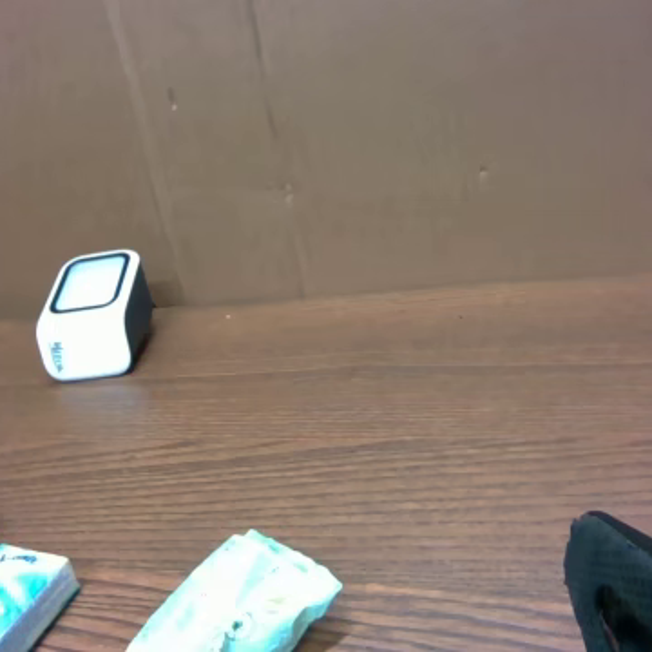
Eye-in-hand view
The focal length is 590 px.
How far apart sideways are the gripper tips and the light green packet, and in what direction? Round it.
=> 2 centimeters to the left
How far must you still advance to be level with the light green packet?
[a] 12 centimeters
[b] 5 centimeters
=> [a]
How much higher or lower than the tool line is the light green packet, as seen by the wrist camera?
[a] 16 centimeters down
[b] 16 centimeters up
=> [a]
